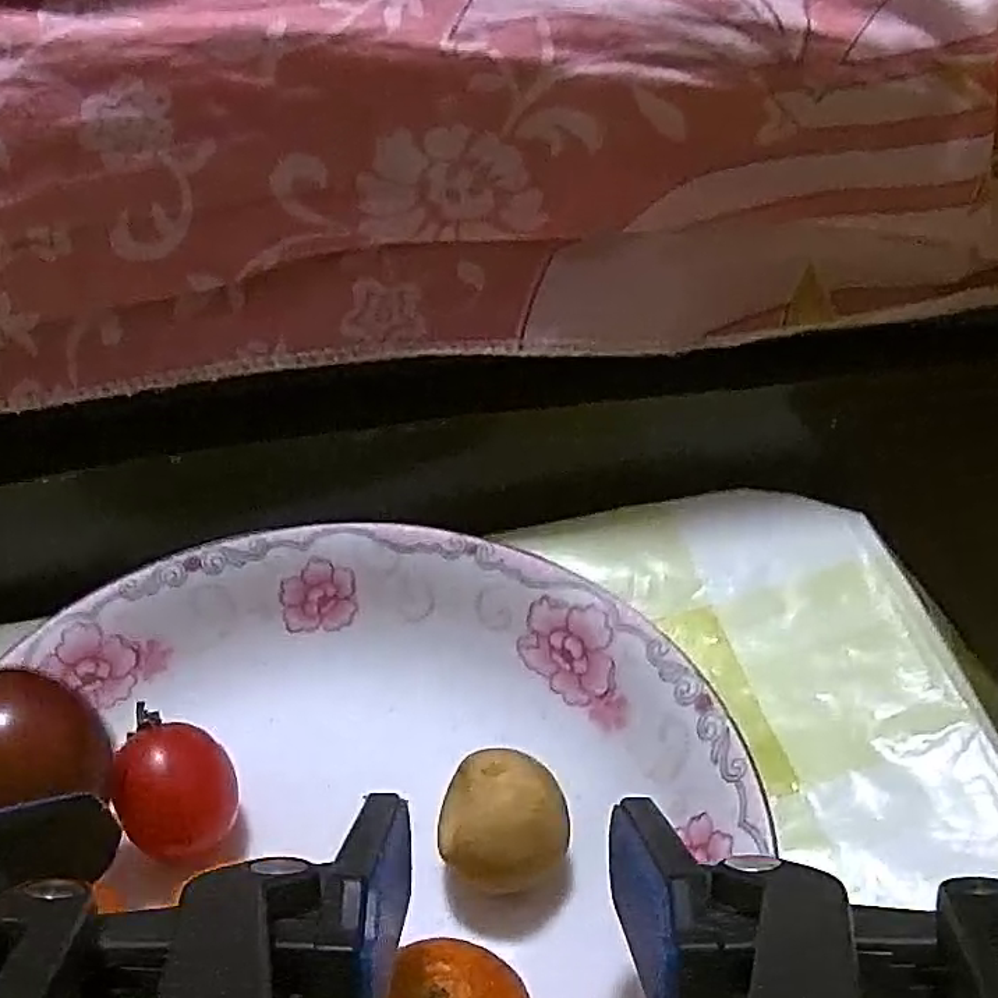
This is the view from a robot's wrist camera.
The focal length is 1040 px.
Copying the photo's arrangement of the red tomato at column 176, row 788 and the dark red plum onto a shelf, which side would the dark red plum occupy, right or left?
[A] right
[B] left
B
After a quarter turn to the left, which edge would the yellow-green checked cloth at column 828, row 648 be closer to, the bottom or top?
[A] top
[B] bottom
A
Would pulling the dark red plum toward the red tomato at column 176, row 788 mean dragging it to the left in the image?
[A] no
[B] yes
A
